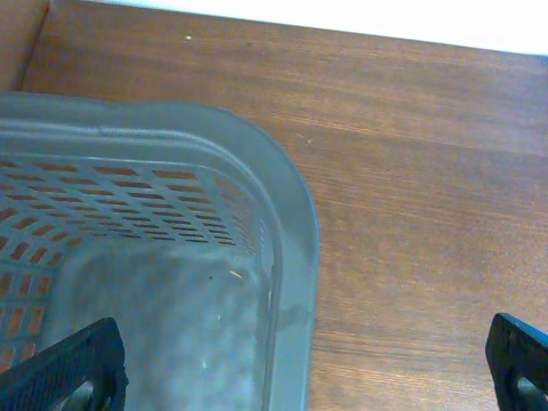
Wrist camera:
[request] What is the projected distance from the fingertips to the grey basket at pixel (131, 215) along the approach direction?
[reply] 0.212 m.
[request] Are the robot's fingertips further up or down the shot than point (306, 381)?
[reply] Up.
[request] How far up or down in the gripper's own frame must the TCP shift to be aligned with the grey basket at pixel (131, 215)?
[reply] 0.075 m down.
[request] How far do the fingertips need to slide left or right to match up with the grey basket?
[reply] 0.152 m left.
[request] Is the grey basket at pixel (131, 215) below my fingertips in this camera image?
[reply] No.
